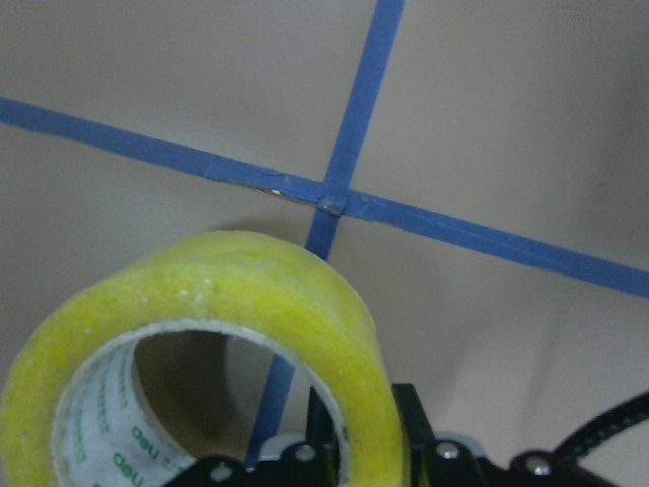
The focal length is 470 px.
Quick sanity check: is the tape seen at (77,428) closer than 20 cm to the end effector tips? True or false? true
